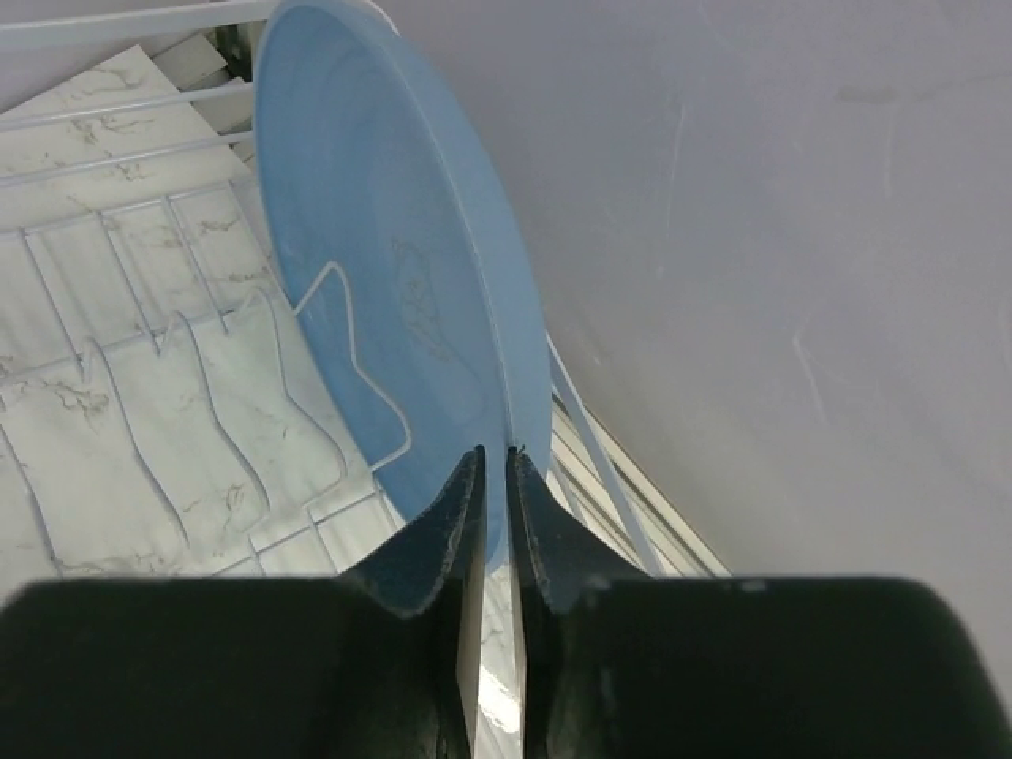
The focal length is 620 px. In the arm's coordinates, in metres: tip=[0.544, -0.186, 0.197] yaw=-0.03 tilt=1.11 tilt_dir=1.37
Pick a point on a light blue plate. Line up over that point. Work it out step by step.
Light blue plate: at (396, 269)
Where the gripper would land: (383, 494)
Gap right in the image ~ -0.012 m (as if seen from straight overhead; perspective puts the point's pixel right of the landing spot)
Gap up in the image ~ 0.083 m
Image right, in the arm's axes = (cos(yaw), sin(yaw)) = (cos(-0.03), sin(-0.03)) = (1.000, -0.030)
Image up, in the arm's axes = (-sin(yaw), cos(yaw)) = (0.030, 1.000)
Move = gap right * image right + gap up * image up = -0.012 * (1.000, -0.030) + 0.083 * (0.030, 1.000) = (-0.010, 0.083) m
New position = tip + move = (0.544, -0.186) + (-0.010, 0.083) = (0.534, -0.103) m
Length of the move = sqrt((-0.010)**2 + 0.083**2) = 0.084 m
Already lined up (within 0.02 m)? 0.084 >= 0.02, so no
